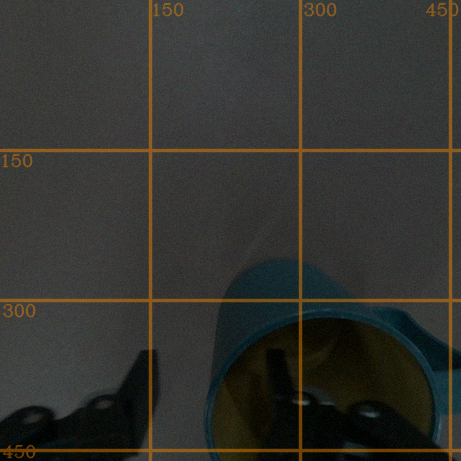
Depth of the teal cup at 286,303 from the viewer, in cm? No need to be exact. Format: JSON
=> {"answer_cm": 14}
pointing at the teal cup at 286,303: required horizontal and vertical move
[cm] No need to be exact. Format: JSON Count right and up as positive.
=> {"right_cm": 3, "up_cm": 4}
